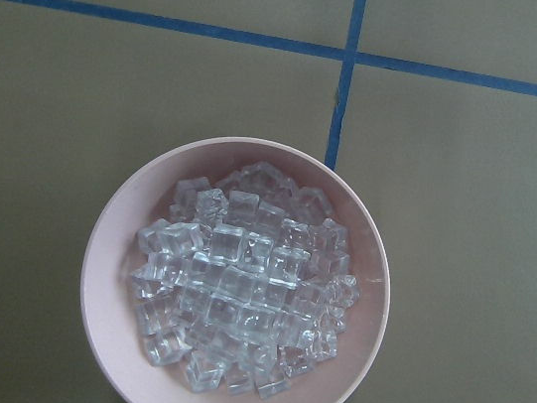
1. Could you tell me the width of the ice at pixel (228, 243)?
25 mm
